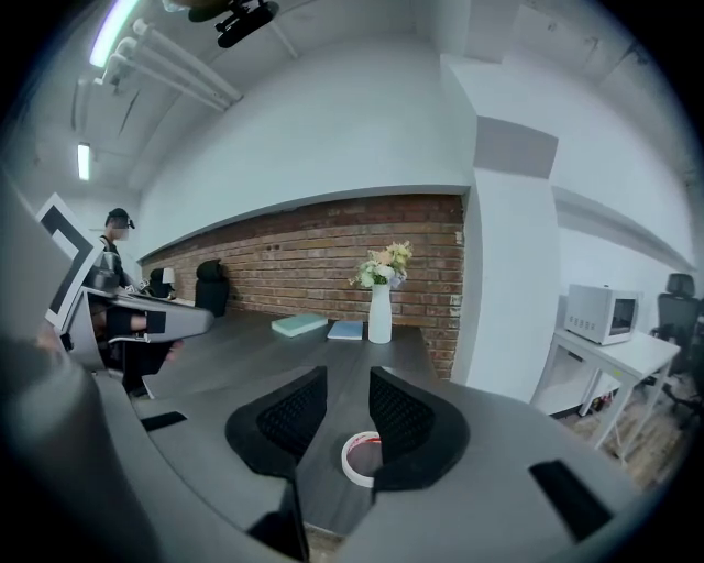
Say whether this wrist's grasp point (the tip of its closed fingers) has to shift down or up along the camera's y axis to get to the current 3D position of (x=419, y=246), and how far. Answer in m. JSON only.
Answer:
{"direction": "up", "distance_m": 0.237}

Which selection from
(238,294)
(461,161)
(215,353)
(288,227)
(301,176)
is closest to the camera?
(215,353)

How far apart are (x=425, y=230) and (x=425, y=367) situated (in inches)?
23.54

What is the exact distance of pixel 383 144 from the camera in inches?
24.28

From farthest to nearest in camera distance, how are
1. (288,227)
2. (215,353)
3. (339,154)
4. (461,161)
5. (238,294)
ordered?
(238,294) > (288,227) > (339,154) > (461,161) > (215,353)

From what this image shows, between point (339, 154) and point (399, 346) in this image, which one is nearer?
point (399, 346)

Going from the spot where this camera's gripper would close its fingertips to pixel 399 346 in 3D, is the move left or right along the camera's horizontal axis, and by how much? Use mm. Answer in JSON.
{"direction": "right", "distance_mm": 191}

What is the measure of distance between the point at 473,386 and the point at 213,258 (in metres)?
1.90

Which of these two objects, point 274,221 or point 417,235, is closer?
point 417,235

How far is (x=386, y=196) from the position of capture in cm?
73.7

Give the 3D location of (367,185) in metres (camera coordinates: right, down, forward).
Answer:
(0.081, -0.439, 0.658)

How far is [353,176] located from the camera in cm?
67.0

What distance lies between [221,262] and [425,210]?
1.47 meters

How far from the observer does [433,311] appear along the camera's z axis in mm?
742

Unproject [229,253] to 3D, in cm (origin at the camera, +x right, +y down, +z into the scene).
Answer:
(-92.4, -24.9, 110.5)

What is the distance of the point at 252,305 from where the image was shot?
1065mm

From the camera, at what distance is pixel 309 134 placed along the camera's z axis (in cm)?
70.5

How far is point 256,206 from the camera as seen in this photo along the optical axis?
0.83 meters

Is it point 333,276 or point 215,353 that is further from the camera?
point 333,276

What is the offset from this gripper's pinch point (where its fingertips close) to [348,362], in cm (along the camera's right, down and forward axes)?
(0.3, 18.0, 37.1)

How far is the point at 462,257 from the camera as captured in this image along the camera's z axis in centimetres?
68.5

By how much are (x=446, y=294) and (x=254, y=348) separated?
0.84 m

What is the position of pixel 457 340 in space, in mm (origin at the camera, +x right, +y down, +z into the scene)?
(532, 270, 716)

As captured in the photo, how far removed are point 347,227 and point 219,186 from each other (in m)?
1.04

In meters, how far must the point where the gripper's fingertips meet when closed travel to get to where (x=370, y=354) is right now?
0.46

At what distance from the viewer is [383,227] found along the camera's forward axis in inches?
30.67

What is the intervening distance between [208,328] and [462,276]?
125.9 centimetres
